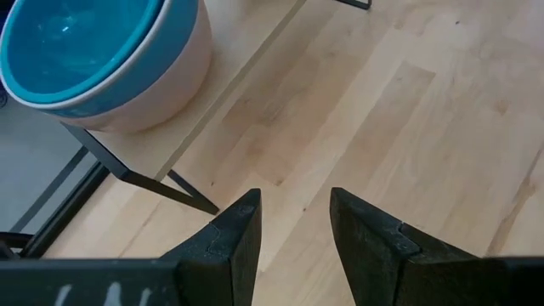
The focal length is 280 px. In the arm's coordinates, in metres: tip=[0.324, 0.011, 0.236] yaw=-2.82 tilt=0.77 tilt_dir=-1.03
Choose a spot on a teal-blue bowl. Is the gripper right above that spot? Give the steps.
Teal-blue bowl: pixel (76, 42)
Going straight down, the gripper lands at: (324, 249)
Gap right in the picture ≈ -0.189 m
Gap up in the picture ≈ 0.154 m
Picture right, in the arm's axes = (cos(yaw), sin(yaw)) = (cos(-2.82), sin(-2.82)) = (-0.949, -0.316)
Picture up, in the arm's axes = (-sin(yaw), cos(yaw)) = (0.316, -0.949)
Move = gap right × picture right + gap up × picture up = -0.189 × (-0.949, -0.316) + 0.154 × (0.316, -0.949) = (0.228, -0.086) m
Target = tip + move = (0.324, 0.011) + (0.228, -0.086) = (0.552, -0.075) m
Length of the move = √(0.228² + (-0.086)²) = 0.244 m
Lined up (within 0.02 m)? 0.244 ≥ 0.02, so no
